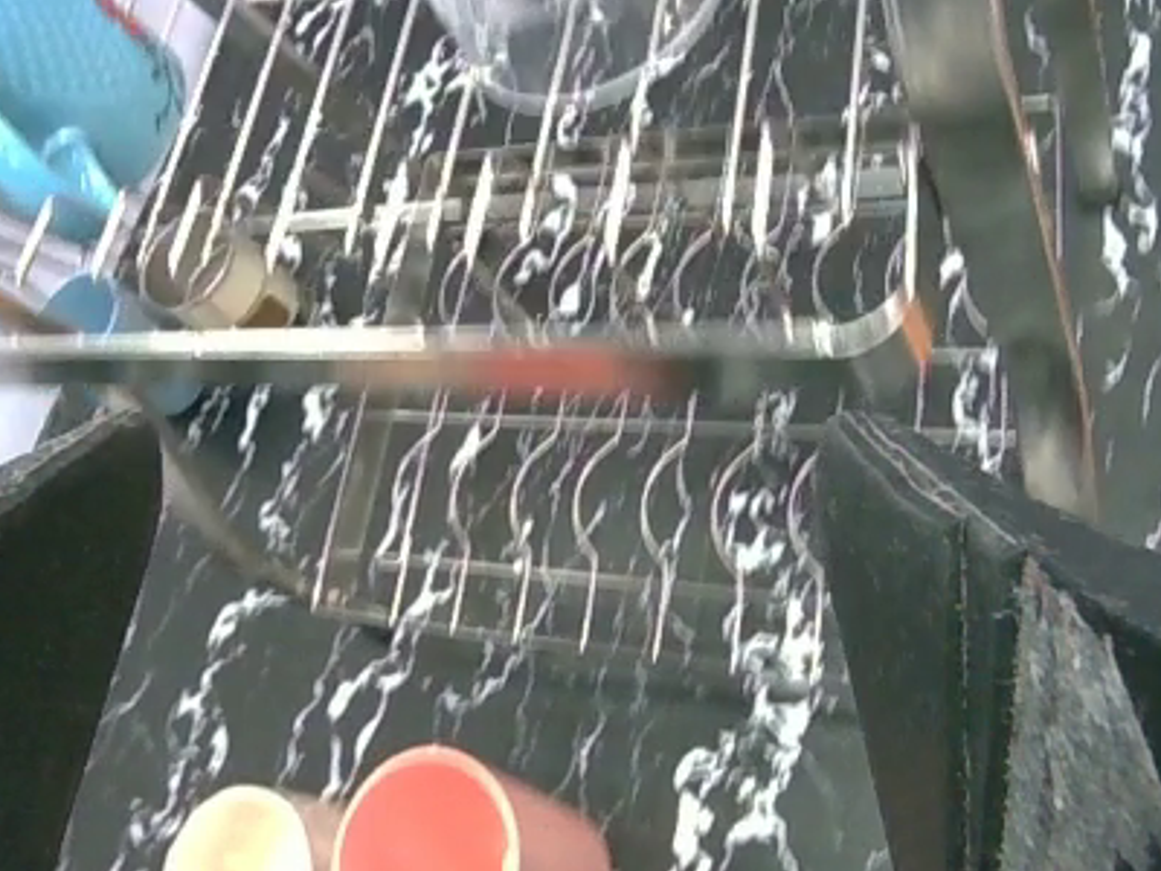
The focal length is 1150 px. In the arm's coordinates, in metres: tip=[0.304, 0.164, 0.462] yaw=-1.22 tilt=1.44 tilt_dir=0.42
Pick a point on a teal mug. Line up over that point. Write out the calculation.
Teal mug: at (4, 65)
Where the gripper would land: (980, 806)
Offset right in the image ≈ -0.191 m
Offset up in the image ≈ 0.174 m
Image right, in the arm's axes = (cos(yaw), sin(yaw)) = (cos(-1.22), sin(-1.22)) = (0.344, -0.939)
Image up, in the arm's axes = (-sin(yaw), cos(yaw)) = (0.939, 0.344)
Move = offset right × image right + offset up × image up = -0.191 × (0.344, -0.939) + 0.174 × (0.939, 0.344) = (0.098, 0.239) m
New position = tip + move = (0.304, 0.164) + (0.098, 0.239) = (0.402, 0.403) m
Distance to move = √(0.098² + 0.239²) = 0.258 m
Lined up before the move (within 0.02 m)? 0.258 ≥ 0.02, so no
